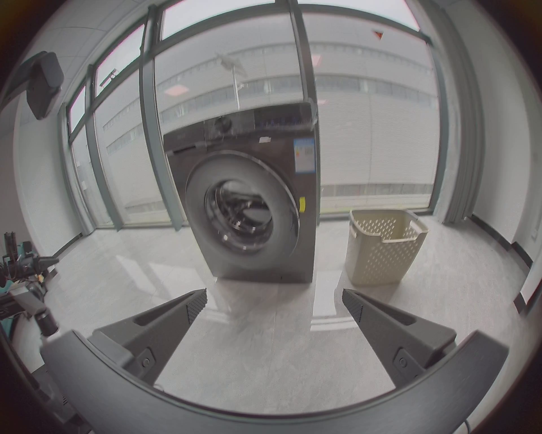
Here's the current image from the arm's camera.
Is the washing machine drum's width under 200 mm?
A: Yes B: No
B
